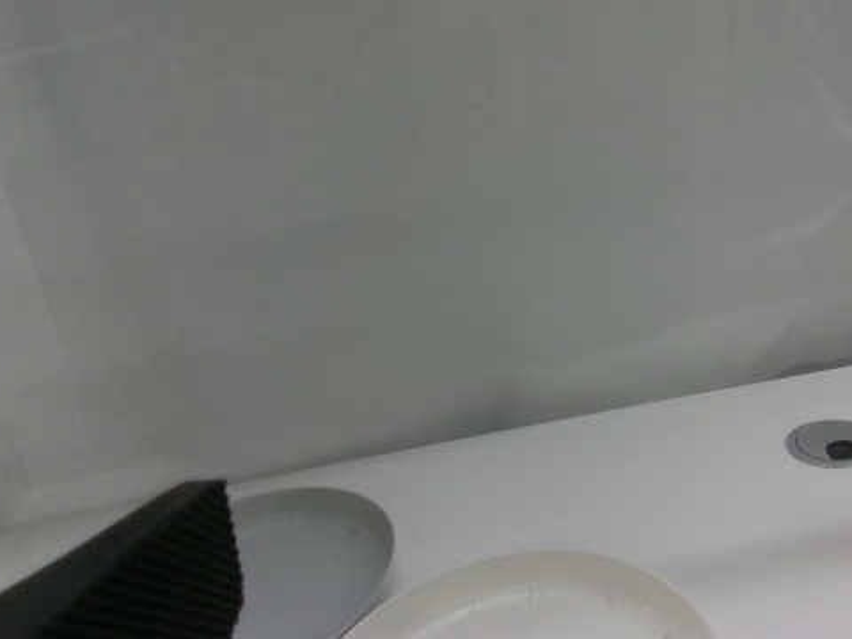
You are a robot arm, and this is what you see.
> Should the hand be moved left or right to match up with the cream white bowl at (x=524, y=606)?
left
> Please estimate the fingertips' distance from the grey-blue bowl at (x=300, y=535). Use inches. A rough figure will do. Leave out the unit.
17
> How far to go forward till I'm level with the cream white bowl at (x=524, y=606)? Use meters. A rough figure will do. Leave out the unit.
0.24
